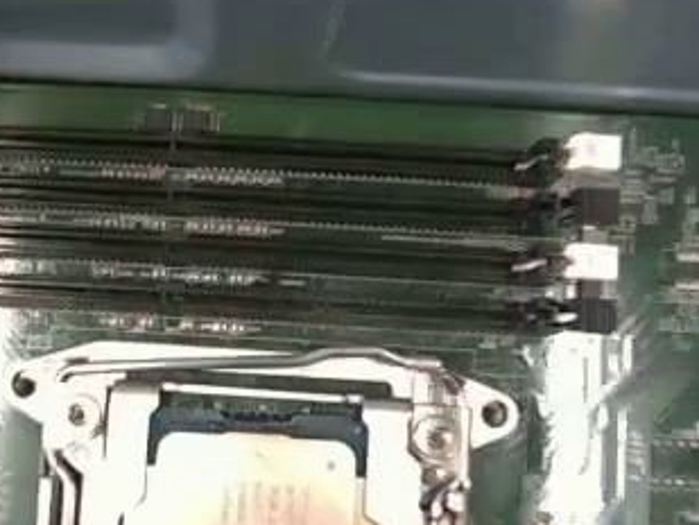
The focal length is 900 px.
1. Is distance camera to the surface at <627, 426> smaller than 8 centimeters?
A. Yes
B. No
B.
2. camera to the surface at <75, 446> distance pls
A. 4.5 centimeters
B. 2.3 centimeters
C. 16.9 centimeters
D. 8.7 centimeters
C.
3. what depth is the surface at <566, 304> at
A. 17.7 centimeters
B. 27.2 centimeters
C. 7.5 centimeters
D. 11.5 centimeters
A.
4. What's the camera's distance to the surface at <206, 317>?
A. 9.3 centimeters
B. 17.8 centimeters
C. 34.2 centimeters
B.
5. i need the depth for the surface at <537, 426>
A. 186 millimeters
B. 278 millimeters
A.
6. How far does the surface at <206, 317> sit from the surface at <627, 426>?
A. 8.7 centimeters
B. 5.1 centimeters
A.
